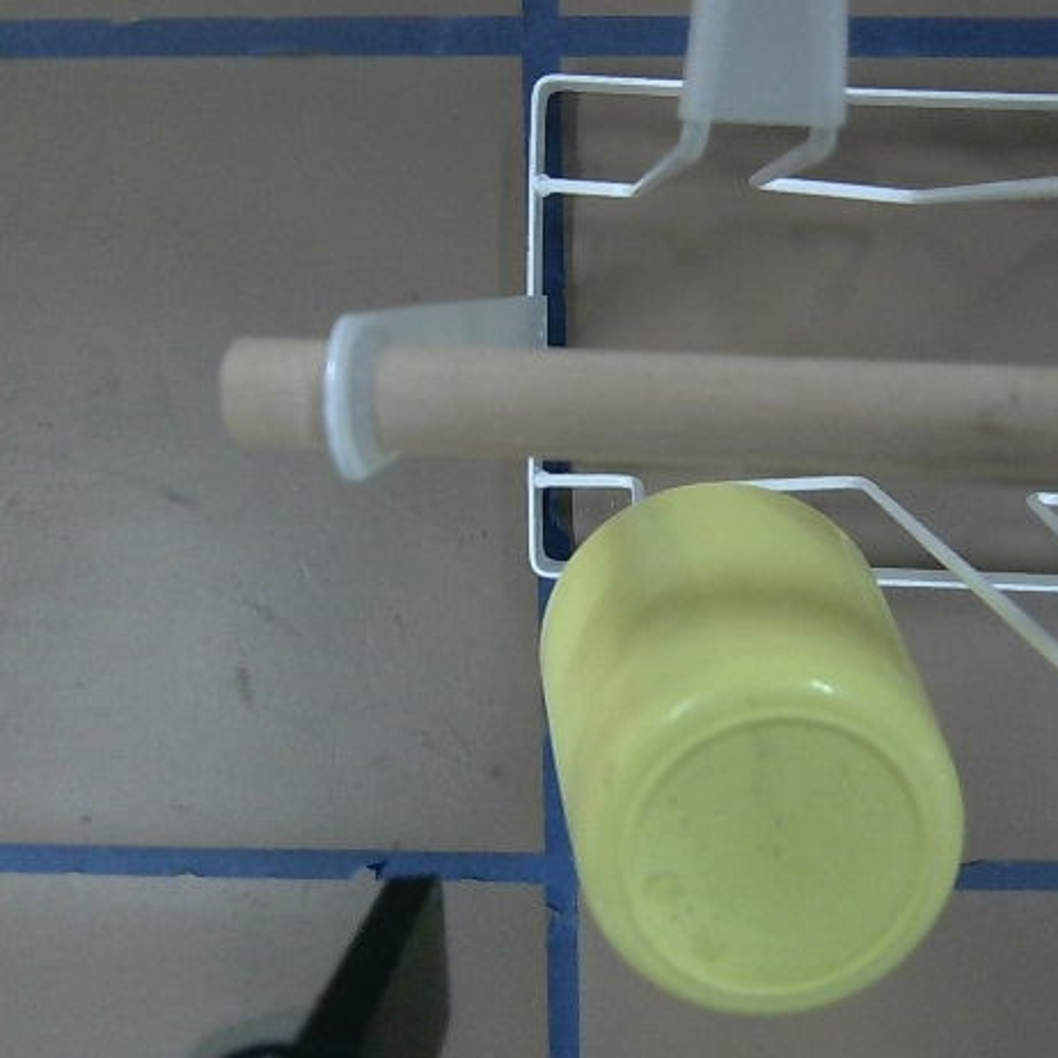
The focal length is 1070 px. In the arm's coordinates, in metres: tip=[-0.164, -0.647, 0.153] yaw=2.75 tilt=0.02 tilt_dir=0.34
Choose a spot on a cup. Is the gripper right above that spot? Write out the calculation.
Cup: pixel (747, 752)
Where the gripper would land: (760, 891)
Error right in the picture ≈ -0.001 m
Error up in the picture ≈ 0.026 m
Picture right, in the arm's axes = (cos(yaw), sin(yaw)) = (cos(2.75), sin(2.75)) = (-0.924, 0.382)
Picture up, in the arm's axes = (-sin(yaw), cos(yaw)) = (-0.382, -0.924)
Move = error right × picture right + error up × picture up = -0.001 × (-0.924, 0.382) + 0.026 × (-0.382, -0.924) = (-0.009, -0.024) m
New position = tip + move = (-0.164, -0.647) + (-0.009, -0.024) = (-0.173, -0.671) m
Length of the move = √((-0.009)² + (-0.024)²) = 0.026 m
Lined up (within 0.02 m)? 0.026 ≥ 0.02, so no
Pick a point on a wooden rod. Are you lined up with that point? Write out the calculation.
Wooden rod: pixel (862, 413)
Where the gripper would land: (760, 891)
Error right in the picture ≈ 0.011 m
Error up in the picture ≈ 0.072 m
Picture right, in the arm's axes = (cos(yaw), sin(yaw)) = (cos(2.75), sin(2.75)) = (-0.924, 0.382)
Picture up, in the arm's axes = (-sin(yaw), cos(yaw)) = (-0.382, -0.924)
Move = error right × picture right + error up × picture up = 0.011 × (-0.924, 0.382) + 0.072 × (-0.382, -0.924) = (-0.038, -0.062) m
New position = tip + move = (-0.164, -0.647) + (-0.038, -0.062) = (-0.202, -0.709) m
Length of the move = √((-0.038)² + (-0.062)²) = 0.073 m
Lined up (within 0.02 m)? 0.073 ≥ 0.02, so no
